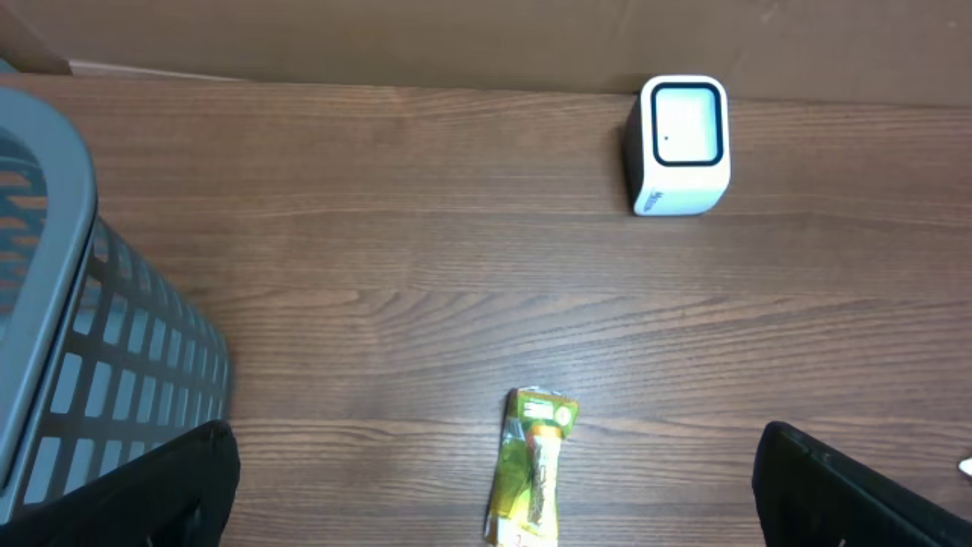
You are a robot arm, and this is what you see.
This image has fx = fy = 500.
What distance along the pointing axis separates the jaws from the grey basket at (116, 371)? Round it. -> Close to 5 in.
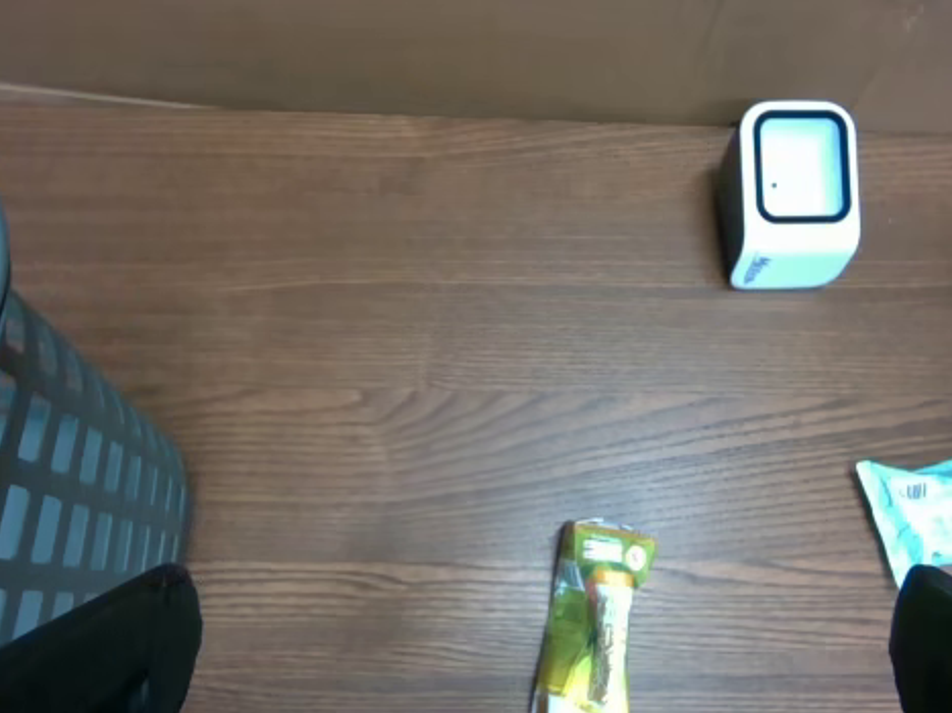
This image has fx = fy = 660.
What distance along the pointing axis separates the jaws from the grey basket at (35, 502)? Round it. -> Close to 5 in.
